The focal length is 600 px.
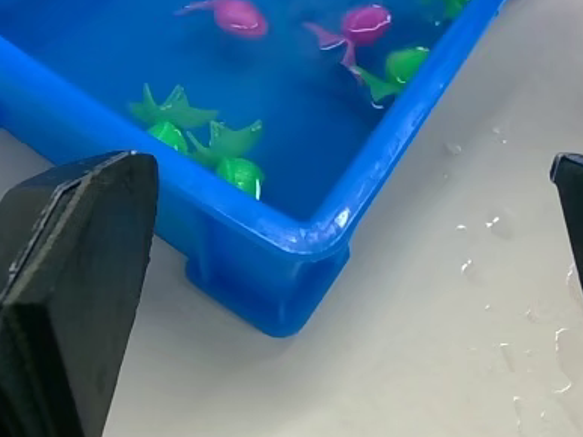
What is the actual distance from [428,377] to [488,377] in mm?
22

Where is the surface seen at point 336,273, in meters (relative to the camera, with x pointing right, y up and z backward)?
(0.017, -0.020, -0.216)

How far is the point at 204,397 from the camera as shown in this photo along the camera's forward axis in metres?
0.200

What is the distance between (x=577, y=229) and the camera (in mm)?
91

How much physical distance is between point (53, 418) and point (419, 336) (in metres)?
0.166

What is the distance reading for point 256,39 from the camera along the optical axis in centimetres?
24.9

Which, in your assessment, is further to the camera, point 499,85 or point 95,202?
point 499,85

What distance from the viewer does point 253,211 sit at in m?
0.147

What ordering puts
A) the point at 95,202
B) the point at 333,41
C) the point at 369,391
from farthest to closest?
the point at 333,41
the point at 369,391
the point at 95,202

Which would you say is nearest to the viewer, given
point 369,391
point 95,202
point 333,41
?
point 95,202

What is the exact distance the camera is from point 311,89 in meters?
0.245

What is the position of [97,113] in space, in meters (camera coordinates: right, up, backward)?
(-0.050, 0.027, -0.155)

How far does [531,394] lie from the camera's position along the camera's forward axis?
0.207m

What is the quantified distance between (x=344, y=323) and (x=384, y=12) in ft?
0.452

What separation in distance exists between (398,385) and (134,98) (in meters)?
0.146

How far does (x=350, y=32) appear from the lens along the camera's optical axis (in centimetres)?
25.2

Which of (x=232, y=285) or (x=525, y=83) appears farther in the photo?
(x=525, y=83)

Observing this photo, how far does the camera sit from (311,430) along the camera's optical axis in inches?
7.80

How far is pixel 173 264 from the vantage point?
0.217m

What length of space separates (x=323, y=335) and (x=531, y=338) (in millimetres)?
77

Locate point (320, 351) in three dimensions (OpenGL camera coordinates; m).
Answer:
(0.010, -0.047, -0.210)

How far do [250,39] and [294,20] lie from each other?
0.075 feet

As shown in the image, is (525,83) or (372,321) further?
(525,83)
